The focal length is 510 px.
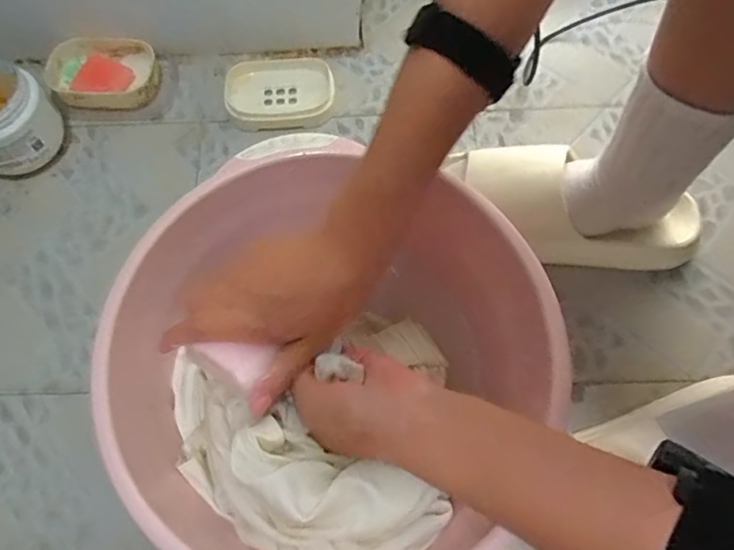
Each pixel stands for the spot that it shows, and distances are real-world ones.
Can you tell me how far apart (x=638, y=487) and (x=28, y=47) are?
0.72 m

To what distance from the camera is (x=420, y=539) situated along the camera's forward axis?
32.1cm

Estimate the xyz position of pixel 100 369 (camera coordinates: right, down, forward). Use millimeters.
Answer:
(-178, 63, 327)

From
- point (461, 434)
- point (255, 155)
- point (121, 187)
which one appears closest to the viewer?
point (461, 434)

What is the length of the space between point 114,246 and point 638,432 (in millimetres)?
486

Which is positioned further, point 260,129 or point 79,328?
point 260,129

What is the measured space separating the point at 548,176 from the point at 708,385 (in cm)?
21.8

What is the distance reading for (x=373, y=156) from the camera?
0.31 metres

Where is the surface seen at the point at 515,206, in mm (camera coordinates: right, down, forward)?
(124, -58, 447)

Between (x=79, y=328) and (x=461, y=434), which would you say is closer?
(x=461, y=434)

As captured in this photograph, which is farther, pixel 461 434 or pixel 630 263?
pixel 630 263

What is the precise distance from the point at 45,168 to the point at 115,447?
0.37 m

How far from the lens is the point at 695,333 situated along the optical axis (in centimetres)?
49.7

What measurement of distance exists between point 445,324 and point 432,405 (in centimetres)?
13.5

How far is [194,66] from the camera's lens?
0.60 meters

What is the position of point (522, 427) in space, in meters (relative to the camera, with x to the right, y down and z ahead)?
(0.082, 0.082, 0.283)

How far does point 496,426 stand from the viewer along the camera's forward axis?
0.29m

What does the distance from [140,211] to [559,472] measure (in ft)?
1.49

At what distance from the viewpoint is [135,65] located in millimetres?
584

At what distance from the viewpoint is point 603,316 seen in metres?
0.50

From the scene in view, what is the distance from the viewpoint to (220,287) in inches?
13.31

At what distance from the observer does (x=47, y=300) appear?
47.7cm

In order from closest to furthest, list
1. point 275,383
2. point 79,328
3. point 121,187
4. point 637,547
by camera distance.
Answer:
point 637,547
point 275,383
point 79,328
point 121,187
